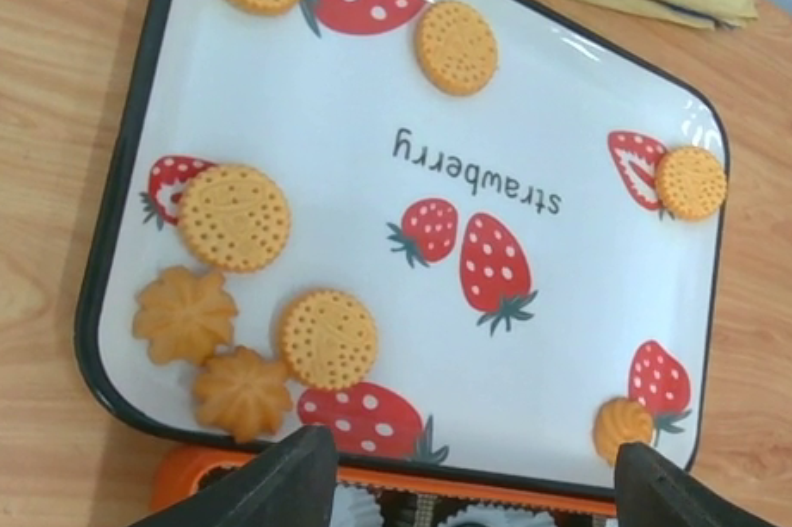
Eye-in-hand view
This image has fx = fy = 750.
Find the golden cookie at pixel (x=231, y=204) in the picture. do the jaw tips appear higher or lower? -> lower
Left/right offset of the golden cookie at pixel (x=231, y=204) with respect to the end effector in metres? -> 0.108 metres left
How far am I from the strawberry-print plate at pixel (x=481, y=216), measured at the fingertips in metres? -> 0.272 metres
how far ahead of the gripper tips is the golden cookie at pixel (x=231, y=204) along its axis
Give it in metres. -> 0.176 metres
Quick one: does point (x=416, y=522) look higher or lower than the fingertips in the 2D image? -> lower
